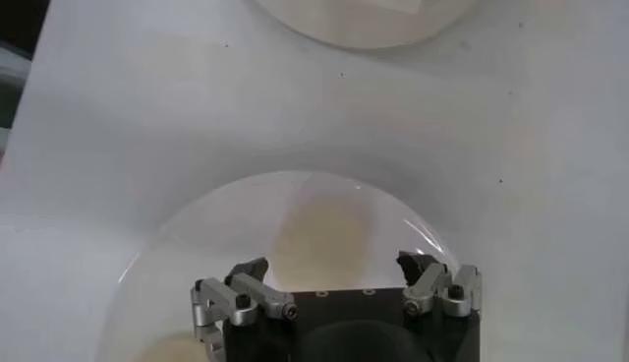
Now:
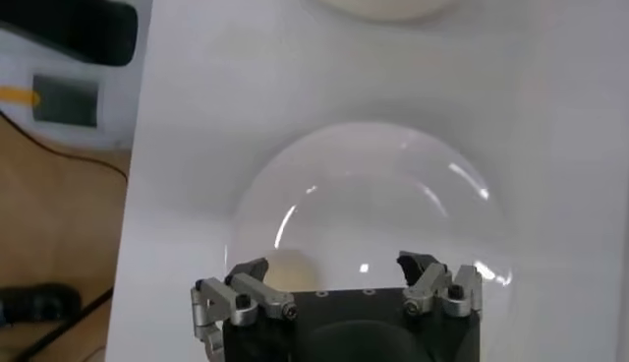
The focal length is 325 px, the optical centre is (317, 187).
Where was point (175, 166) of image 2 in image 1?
[54, 203]
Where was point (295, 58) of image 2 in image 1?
[233, 78]
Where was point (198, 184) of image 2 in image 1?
[83, 230]
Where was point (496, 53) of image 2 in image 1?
[482, 96]
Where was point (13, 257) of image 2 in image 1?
out of view
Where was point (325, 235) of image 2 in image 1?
hidden
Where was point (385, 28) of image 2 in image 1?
[351, 53]
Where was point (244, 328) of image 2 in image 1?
on the gripper
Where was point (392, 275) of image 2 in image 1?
hidden
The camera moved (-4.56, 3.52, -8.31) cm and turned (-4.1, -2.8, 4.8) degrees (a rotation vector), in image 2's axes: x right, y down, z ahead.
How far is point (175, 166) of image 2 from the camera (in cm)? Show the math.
Match in image 1: (54, 203)
Lens distortion: small
Corrected for the turn = (54, 203) rotated by (4.1, 2.8, -4.8) degrees = (81, 200)
Disparity in x = 81 - 175 = -94 px
Pixels from centre = 81 - 317 = -236 px
Depth = (focal length * move right - pixels from centre * move ahead) / disparity = (325 * (-4.56) - (-236) * (-8.31)) / (-94) = (-1482 - 1961.16) / (-94) = -3443.16 / (-94) = 36.6 cm
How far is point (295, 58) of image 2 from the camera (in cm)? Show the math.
Match in image 1: (233, 78)
Lens distortion: small
Corrected for the turn = (233, 78) rotated by (4.1, 2.8, -4.8) degrees = (238, 60)
Disparity in x = 238 - 295 = -57 px
Pixels from centre = 238 - 317 = -79 px
Depth = (focal length * move right - pixels from centre * move ahead) / disparity = (325 * (-4.56) - (-79) * (-8.31)) / (-57) = (-1482 - 656.49) / (-57) = -2138.49 / (-57) = 37.5 cm
